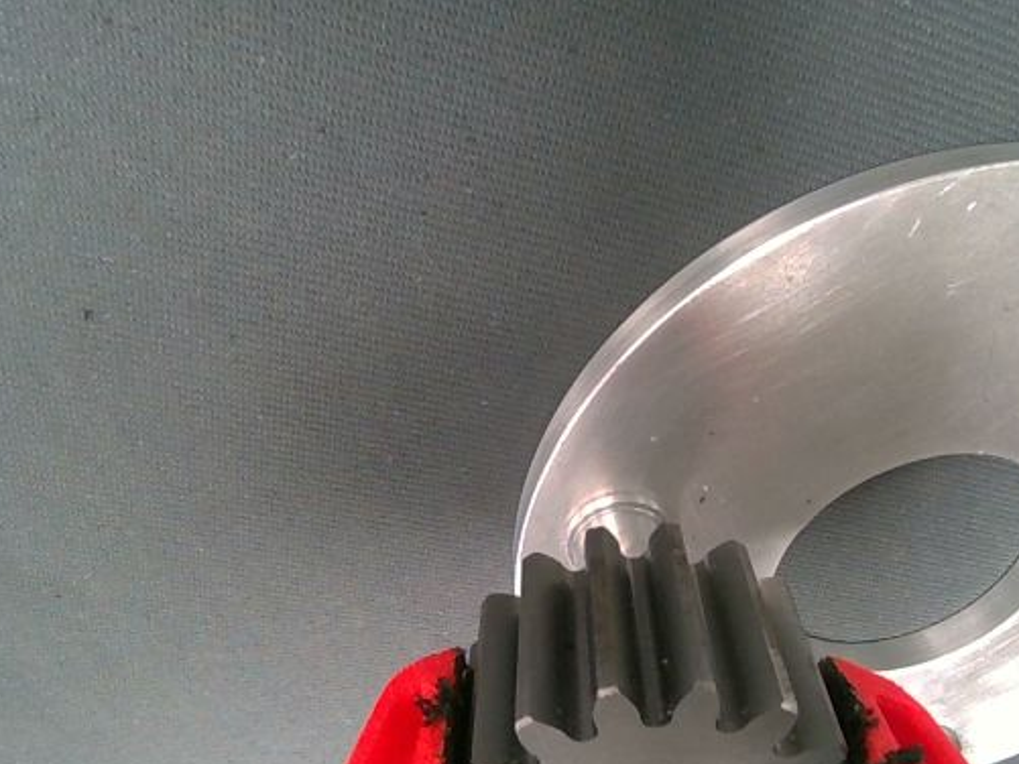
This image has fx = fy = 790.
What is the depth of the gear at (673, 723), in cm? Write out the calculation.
Physical size ≈ 3.6 cm
Edge pixels: (475, 719), (837, 728)
Size in pixels = √((837 − 475)² + (728 − 719)²) = 362 px
Distance from the camera = focal length × physical size ÷ size in pixels = 790 × 3.6 ÷ 362 = 7.9 cm
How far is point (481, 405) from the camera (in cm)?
11.6
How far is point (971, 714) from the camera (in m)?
0.17
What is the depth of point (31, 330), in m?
0.10
